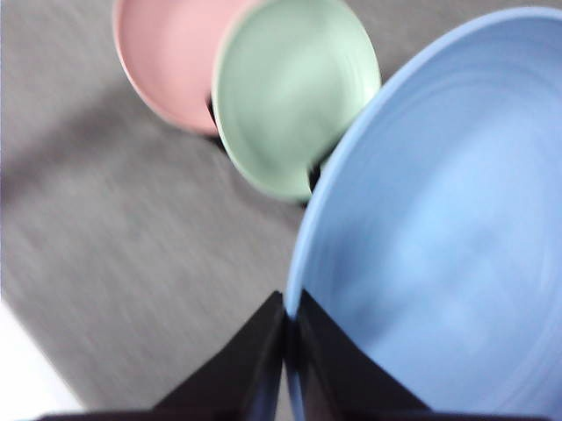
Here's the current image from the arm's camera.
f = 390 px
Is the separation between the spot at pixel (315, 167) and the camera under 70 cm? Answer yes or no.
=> yes
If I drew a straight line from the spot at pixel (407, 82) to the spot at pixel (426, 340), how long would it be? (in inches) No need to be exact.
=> around 4 in
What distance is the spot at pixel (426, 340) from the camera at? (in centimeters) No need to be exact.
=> around 17 cm
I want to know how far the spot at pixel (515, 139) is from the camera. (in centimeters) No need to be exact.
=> around 16 cm
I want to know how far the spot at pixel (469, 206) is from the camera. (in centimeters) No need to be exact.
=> around 17 cm
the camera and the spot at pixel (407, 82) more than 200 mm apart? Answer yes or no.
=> no
